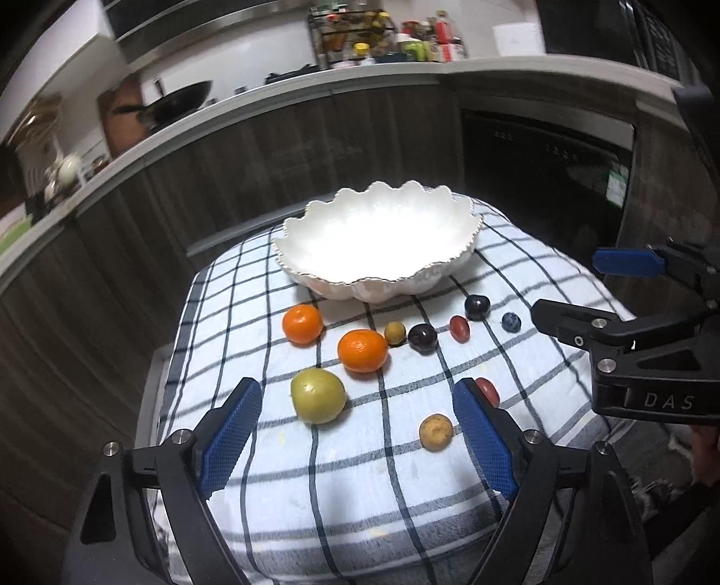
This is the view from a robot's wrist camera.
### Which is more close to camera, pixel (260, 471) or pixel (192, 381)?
The nearer one is pixel (260, 471).

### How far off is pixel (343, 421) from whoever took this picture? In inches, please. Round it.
9 inches from the camera.

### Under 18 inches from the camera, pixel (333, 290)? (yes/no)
Yes

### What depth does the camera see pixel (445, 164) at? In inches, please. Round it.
33 inches or so.

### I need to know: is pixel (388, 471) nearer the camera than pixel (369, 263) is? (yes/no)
Yes

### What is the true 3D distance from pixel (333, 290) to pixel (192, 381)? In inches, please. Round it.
Just about 8 inches.

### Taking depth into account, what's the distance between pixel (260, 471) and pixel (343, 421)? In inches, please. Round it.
Somewhere around 3 inches.

